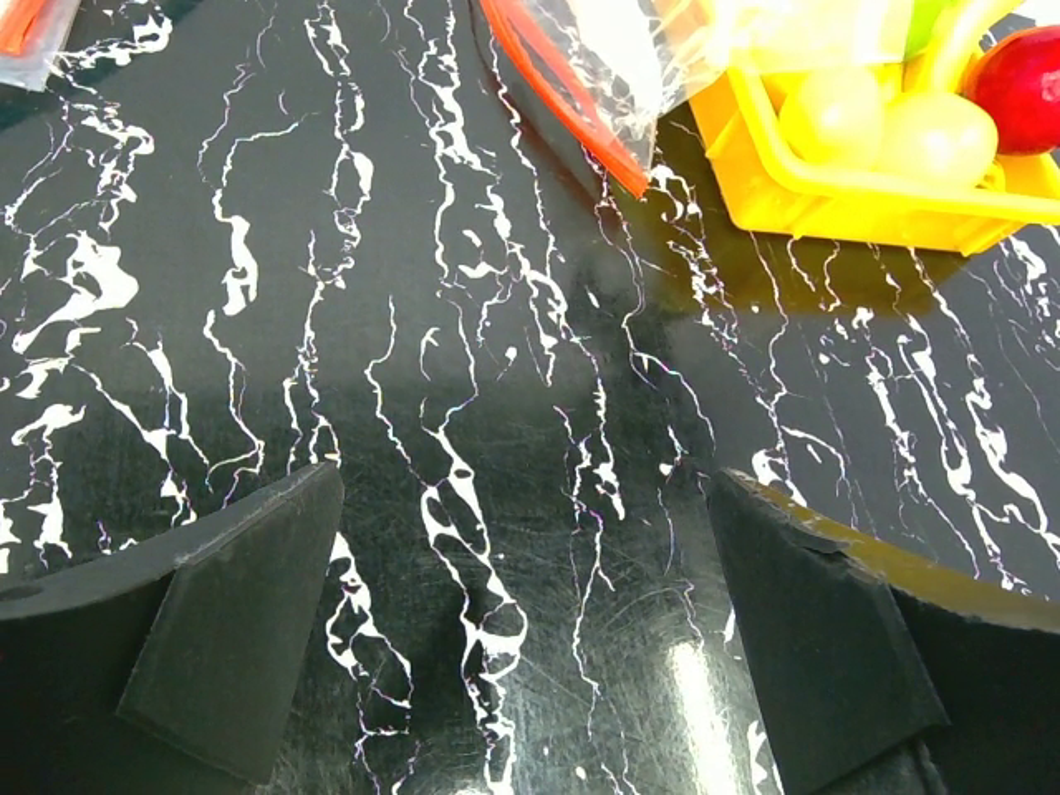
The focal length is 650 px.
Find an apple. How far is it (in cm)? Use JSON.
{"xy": [1014, 83], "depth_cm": 39.0}
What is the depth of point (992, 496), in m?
0.36
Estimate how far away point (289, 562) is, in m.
0.12
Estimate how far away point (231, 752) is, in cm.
9.9
